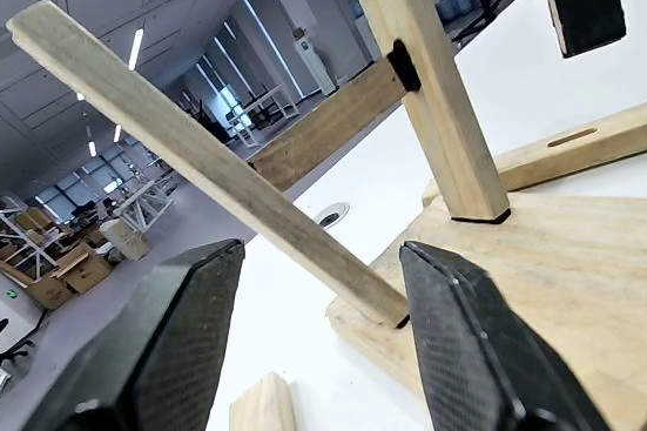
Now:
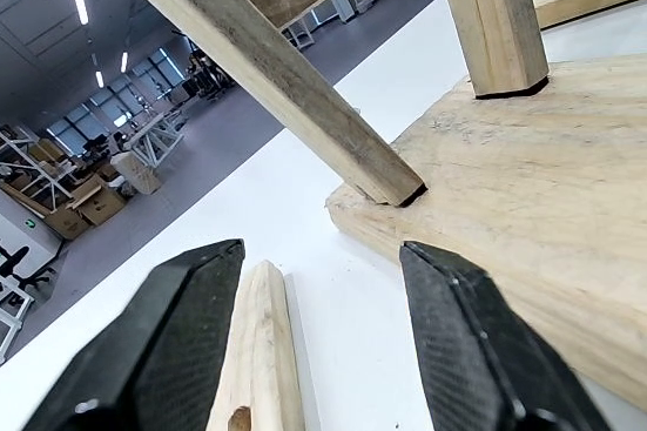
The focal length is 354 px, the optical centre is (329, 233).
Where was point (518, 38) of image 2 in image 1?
[481, 181]
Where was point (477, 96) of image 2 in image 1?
[452, 218]
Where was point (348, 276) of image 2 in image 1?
[350, 389]
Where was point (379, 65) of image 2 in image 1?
[364, 159]
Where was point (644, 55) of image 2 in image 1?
[587, 197]
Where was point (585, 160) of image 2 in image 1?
[547, 300]
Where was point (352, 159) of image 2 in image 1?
[351, 292]
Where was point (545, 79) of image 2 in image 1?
[507, 211]
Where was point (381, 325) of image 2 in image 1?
out of view
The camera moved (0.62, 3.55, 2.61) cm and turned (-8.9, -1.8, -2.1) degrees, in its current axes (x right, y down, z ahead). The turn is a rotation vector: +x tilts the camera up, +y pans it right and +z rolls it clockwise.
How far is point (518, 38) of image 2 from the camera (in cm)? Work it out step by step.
Match in image 1: (481, 181)
Lens distortion: small
Corrected for the turn = (481, 181) rotated by (8.9, 1.8, 2.1) degrees = (503, 128)
Shift in y = 128 - 38 = 90 px
Pixels from centre = 128 - 233 = -105 px
Depth = (focal length · move down - pixels from centre · move ahead) / shift = (354 · 3.55 - (-105) · 2.61) / 90 = (1256.7 - (-274.05)) / 90 = 1530.75 / 90 = 17.0 cm
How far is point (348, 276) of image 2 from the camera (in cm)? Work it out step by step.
Match in image 1: (350, 389)
Lens distortion: small
Corrected for the turn = (350, 389) rotated by (8.9, 1.8, 2.1) degrees = (355, 328)
Shift in y = 328 - 276 = 52 px
Pixels from centre = 328 - 233 = 95 px
Depth = (focal length · move down - pixels from centre · move ahead) / shift = (354 · 3.55 - 95 · 2.61) / 52 = (1256.7 - 247.95) / 52 = 1008.75 / 52 = 19.4 cm
